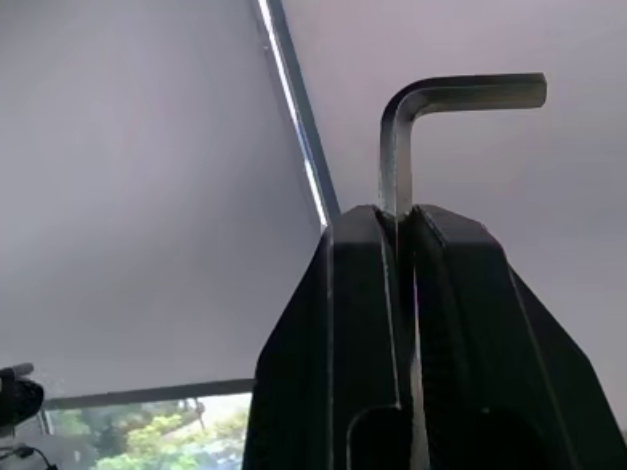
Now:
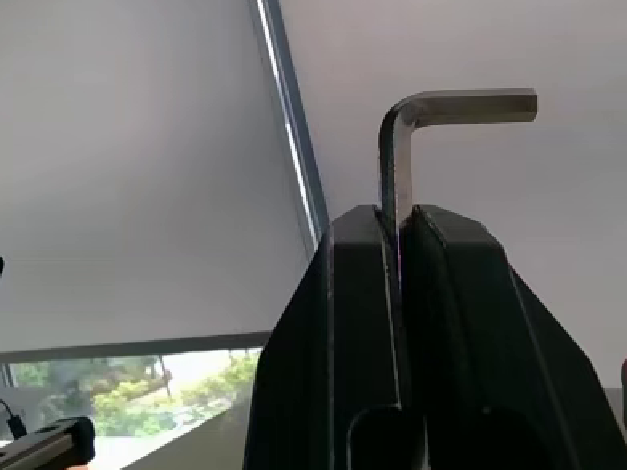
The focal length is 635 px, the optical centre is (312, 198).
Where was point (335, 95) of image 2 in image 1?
[354, 137]
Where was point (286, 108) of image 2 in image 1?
[304, 147]
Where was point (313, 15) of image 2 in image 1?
[328, 60]
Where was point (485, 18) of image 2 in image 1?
[498, 58]
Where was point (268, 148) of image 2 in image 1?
[290, 191]
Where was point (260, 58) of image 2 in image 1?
[278, 104]
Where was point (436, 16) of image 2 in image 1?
[450, 58]
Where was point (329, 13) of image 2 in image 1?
[343, 58]
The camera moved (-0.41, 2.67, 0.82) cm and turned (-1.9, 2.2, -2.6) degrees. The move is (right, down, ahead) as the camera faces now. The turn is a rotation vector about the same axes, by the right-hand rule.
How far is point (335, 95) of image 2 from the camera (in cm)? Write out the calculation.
Match in image 1: (354, 137)
Lens distortion: small
Without the rotation = (354, 137) rotated by (1.9, -2.2, 2.6) degrees = (333, 117)
Disparity in y = 117 − 95 = 22 px
Pixels from centre = 117 − 198 = -81 px
Depth = (focal length × move down − pixels from centre × move ahead) ÷ disparity = (635 × 2.67 − (-81) × 0.82) ÷ 22 = (1695.45 − (-66.42)) ÷ 22 = 1761.87 ÷ 22 = 80.1 cm
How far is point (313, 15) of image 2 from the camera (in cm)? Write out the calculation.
Match in image 1: (328, 60)
Lens distortion: small
Without the rotation = (328, 60) rotated by (1.9, -2.2, 2.6) degrees = (310, 38)
Disparity in y = 38 − 15 = 23 px
Pixels from centre = 38 − 198 = -160 px
Depth = (focal length × move down − pixels from centre × move ahead) ÷ disparity = (635 × 2.67 − (-160) × 0.82) ÷ 23 = (1695.45 − (-131.2)) ÷ 23 = 1826.65 ÷ 23 = 79.4 cm
